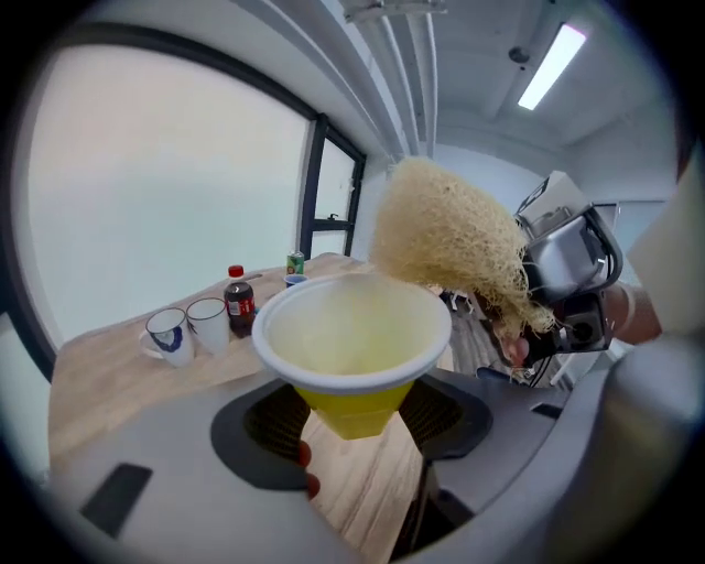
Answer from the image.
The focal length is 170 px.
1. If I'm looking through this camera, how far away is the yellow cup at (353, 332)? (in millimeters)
It's roughly 91 mm from the lens.
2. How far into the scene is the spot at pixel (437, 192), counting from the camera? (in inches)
2.1 in or so.
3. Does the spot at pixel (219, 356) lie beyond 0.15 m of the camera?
yes
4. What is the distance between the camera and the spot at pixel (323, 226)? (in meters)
About 1.549 m.
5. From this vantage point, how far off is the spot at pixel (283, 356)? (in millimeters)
It's 67 mm away.
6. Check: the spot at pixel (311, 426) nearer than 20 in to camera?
yes
